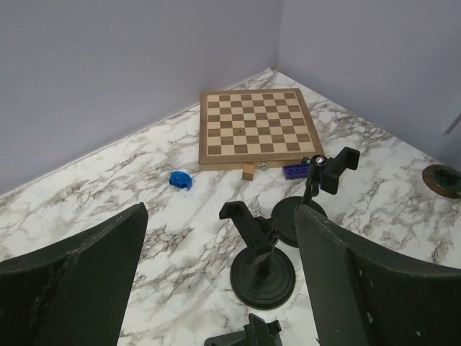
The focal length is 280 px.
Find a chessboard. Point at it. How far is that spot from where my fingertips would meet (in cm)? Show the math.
Where the fingertips would meet: at (220, 212), depth: about 14.9 cm
Chessboard: at (258, 127), depth: about 70.7 cm
Ahead = object depth - fingertip depth = 70.7 - 14.9 = 55.8 cm
Right of the fingertips: about 7.1 cm
Down from the fingertips: about -14.0 cm
Distance = sqrt(ahead^2 + right^2 + down^2) = sqrt(55.8^2 + 7.1^2 + (-14.0)^2) = 58.0 cm
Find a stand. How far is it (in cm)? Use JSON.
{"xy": [263, 279], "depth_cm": 47.0}
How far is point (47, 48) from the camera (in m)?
0.512
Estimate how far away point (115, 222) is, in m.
0.116
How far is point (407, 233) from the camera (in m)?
0.542
